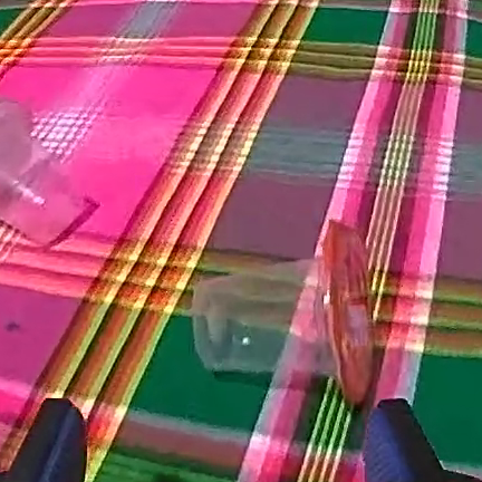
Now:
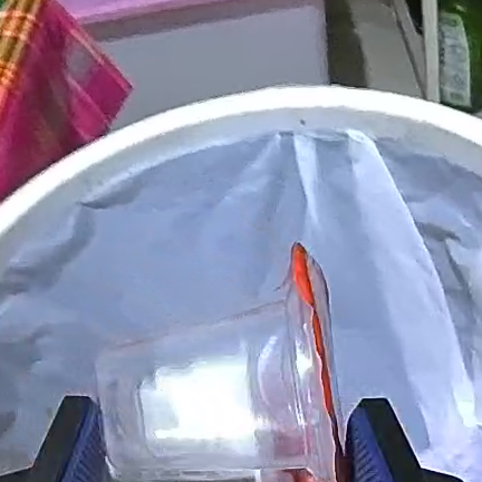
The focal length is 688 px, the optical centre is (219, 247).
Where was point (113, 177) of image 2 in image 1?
out of view
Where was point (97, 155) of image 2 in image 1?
out of view
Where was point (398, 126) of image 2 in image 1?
out of view
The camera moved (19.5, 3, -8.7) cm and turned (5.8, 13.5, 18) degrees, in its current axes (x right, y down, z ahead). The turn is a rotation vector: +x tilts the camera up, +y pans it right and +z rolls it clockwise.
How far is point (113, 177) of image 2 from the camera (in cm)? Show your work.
Same point in image 1: out of view, so can't triangulate
Depth by eye ≈ 28.5 cm
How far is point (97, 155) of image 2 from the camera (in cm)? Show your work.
Same point in image 1: out of view, so can't triangulate
Depth by eye ≈ 28.1 cm
